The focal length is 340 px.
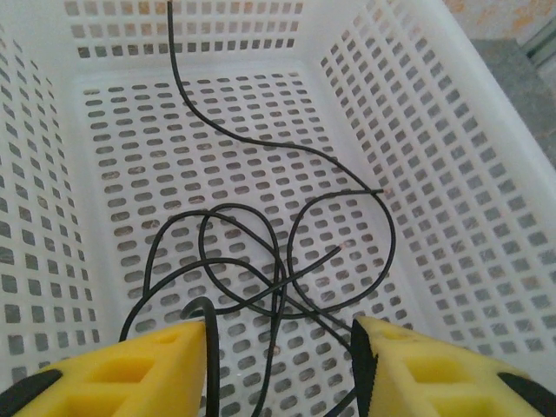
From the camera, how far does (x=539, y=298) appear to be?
0.182 meters

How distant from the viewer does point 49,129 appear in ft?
0.613

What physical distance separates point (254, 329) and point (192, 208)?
8.5 cm

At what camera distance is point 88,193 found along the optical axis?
20.3cm

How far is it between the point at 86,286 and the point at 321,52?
0.799ft

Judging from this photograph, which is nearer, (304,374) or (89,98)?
(304,374)

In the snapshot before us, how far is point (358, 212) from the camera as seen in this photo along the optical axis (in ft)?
0.837

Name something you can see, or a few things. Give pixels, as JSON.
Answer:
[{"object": "black cable", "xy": [261, 252]}]

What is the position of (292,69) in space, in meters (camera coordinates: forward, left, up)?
(0.291, -0.016, 0.120)

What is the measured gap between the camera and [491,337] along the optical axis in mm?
204

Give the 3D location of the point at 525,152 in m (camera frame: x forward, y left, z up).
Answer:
(0.181, -0.134, 0.030)

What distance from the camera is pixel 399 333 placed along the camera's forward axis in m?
0.080

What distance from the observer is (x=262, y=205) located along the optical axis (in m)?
0.235

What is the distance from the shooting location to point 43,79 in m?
0.201

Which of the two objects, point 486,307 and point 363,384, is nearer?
point 363,384

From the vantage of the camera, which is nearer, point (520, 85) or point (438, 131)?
point (438, 131)

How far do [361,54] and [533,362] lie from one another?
22.5cm

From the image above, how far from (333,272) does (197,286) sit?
0.090 meters
